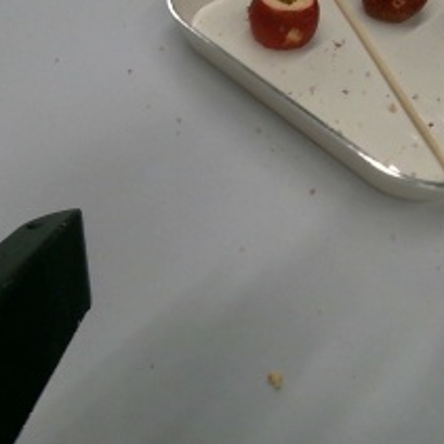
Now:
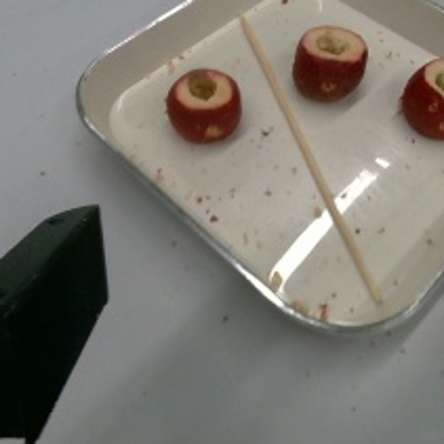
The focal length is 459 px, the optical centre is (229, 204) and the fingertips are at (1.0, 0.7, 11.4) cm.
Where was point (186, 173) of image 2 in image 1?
[267, 73]
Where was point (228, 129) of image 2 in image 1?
[307, 35]
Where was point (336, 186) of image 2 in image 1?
[408, 89]
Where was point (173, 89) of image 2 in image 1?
out of view
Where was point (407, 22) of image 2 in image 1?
out of view
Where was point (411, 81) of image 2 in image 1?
out of view
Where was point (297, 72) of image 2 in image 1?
out of view
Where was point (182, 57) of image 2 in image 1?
out of view
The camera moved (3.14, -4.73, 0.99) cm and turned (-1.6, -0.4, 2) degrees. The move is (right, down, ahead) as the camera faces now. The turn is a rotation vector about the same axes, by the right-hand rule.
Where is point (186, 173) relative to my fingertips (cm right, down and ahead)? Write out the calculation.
Same point in image 1: (267, 73)
Lens distortion: small
Without the rotation = (267, 73) rotated by (1.6, 0.4, -2) degrees = (266, 58)
Disparity in y = 58 - 173 = -115 px
Pixels from centre = 58 - 204 = -146 px
Depth = (focal length * move down - pixels from centre * move ahead) / disparity = (459 * (-4.73) - (-146) * 0.99) / (-115) = (-2171.07 - (-144.54)) / (-115) = -2026.53 / (-115) = 17.6 cm
Right of the camera = (x - centre x) * depth / focal length = (186 - 229) * 17.6 / 459 = -1.6 cm
Down from the camera = (y - centre y) * depth / focal length = (173 - 204) * 17.6 / 459 = -1.2 cm
From the fingertips = (right, down, depth) - fingertips = (-1.6, -1.2, 17.6) - (1.0, 0.7, 11.4) = (-2.6, -1.9, 6.2) cm
Between the fingers? no
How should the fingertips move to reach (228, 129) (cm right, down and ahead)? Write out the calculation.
Same point in image 1: (307, 35)
Lens distortion: small
Without the rotation = (307, 35) rotated by (1.6, 0.4, -2) degrees = (305, 17)
Disparity in y = 17 - 129 = -112 px
Pixels from centre = 17 - 204 = -187 px
Depth = (focal length * move down - pixels from centre * move ahead) / disparity = (459 * (-4.73) - (-187) * 0.99) / (-112) = (-2171.07 - (-185.13)) / (-112) = -1985.94 / (-112) = 17.7 cm
Right of the camera = (x - centre x) * depth / focal length = (228 - 229) * 17.7 / 459 = 0.0 cm
Down from the camera = (y - centre y) * depth / focal length = (129 - 204) * 17.7 / 459 = -2.9 cm
From the fingertips = (right, down, depth) - fingertips = (0.0, -2.9, 17.7) - (1.0, 0.7, 11.4) = (-1.0, -3.6, 6.3) cm
Between the fingers? no
